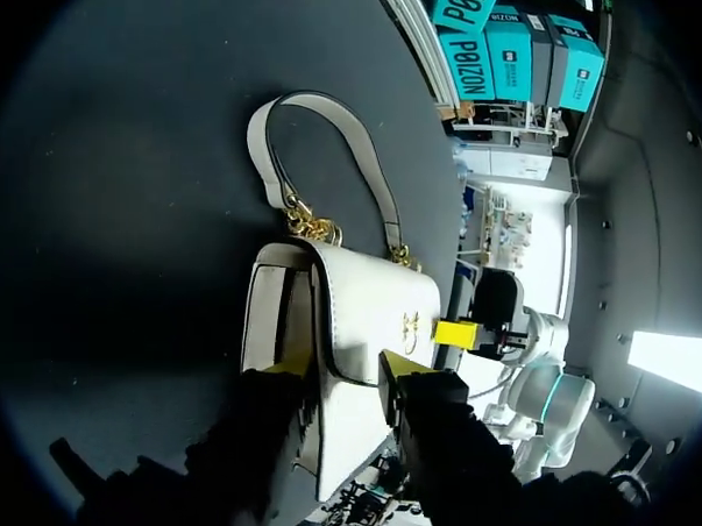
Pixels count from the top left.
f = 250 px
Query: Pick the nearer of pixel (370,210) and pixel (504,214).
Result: Should be pixel (370,210).
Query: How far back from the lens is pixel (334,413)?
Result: Around 10 centimeters.
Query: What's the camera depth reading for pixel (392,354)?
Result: The depth is 11 centimeters.
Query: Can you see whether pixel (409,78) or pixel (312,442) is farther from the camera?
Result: Pixel (409,78), it's more distant.
